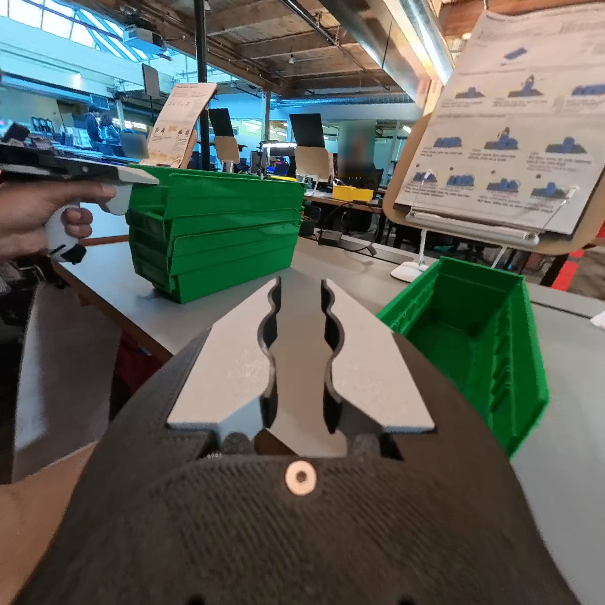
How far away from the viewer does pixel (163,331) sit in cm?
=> From the viewpoint of this photo, pixel (163,331) is 31.3 cm away.
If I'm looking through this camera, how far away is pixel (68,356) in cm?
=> The camera is separated from pixel (68,356) by 62.6 cm.
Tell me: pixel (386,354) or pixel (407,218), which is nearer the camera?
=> Weighing pixel (386,354) against pixel (407,218) for camera distance, the nearer is pixel (386,354).
